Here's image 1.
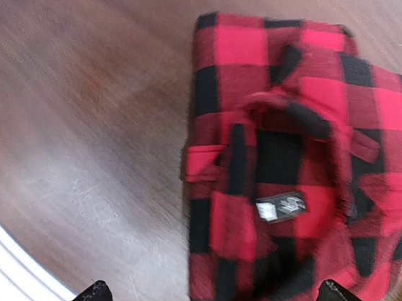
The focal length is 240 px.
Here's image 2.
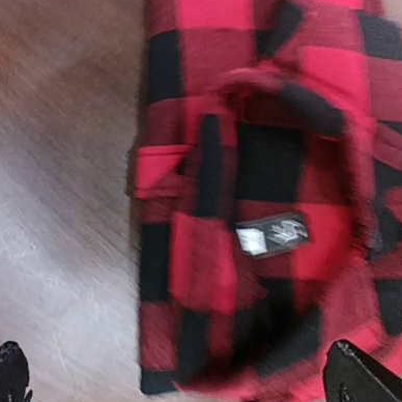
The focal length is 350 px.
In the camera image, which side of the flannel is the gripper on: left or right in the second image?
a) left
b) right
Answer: a
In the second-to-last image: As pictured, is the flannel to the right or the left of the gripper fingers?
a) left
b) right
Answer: b
